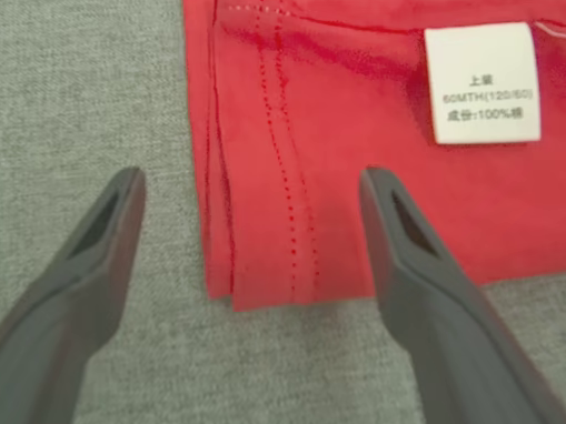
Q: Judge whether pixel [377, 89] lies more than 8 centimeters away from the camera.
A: yes
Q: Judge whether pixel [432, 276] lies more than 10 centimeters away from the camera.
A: no
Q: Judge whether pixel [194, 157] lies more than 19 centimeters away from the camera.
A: no
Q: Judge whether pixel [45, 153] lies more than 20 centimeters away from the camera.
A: no
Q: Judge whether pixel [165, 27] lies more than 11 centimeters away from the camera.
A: yes
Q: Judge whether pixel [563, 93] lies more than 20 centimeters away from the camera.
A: no
